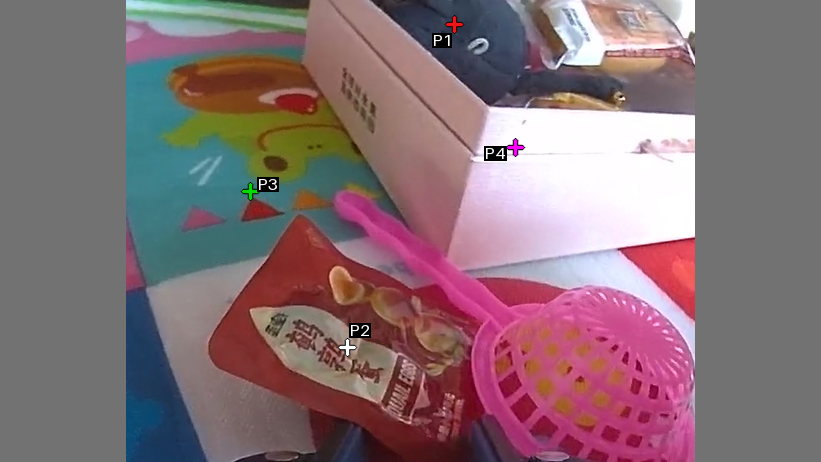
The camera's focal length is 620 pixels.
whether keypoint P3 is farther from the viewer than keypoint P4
yep
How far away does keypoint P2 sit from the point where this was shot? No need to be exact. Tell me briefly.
Keypoint P2 sits about 6 in away.
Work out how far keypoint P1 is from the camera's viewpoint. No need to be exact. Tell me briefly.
Looks like 11 in.
